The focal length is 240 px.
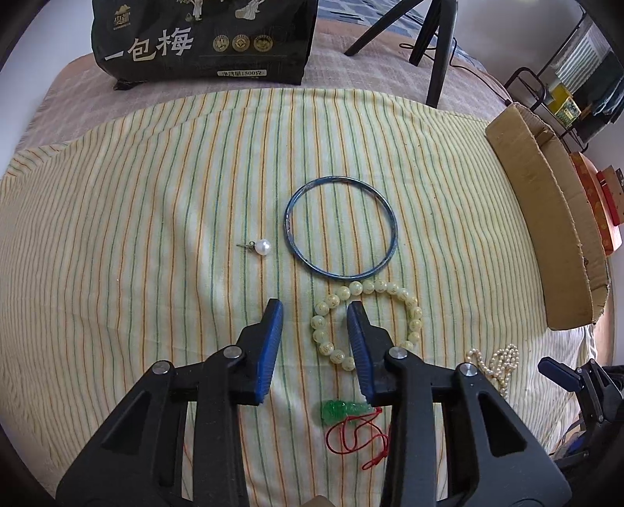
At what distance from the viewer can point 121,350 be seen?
9.7cm

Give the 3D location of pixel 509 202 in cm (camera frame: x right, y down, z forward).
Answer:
(20.6, -4.6, 18.7)

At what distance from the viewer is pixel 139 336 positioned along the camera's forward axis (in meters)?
0.10

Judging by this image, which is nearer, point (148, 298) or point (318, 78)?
point (148, 298)

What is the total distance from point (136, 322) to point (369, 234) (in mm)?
149

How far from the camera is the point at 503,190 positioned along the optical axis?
191 mm

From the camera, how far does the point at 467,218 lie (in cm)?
16.8

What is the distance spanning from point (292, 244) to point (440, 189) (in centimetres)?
12.8

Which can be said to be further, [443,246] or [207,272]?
[443,246]

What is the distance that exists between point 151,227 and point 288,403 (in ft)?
0.42

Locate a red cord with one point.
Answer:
(385, 443)

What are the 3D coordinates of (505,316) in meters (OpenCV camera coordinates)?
(0.160, 0.059, 0.146)

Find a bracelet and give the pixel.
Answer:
(367, 289)

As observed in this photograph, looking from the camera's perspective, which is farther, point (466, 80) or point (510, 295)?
point (466, 80)

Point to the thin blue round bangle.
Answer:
(341,227)

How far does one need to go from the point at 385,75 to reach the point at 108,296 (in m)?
0.34

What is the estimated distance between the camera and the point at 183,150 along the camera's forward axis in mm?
143

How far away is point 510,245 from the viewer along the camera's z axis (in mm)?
169

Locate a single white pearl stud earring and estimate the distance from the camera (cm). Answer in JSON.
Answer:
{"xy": [261, 247], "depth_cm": 13.1}

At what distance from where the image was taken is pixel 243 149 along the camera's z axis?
0.15m

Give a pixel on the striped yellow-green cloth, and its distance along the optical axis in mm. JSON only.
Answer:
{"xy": [136, 234], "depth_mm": 120}

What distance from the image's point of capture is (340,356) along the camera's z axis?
118 millimetres
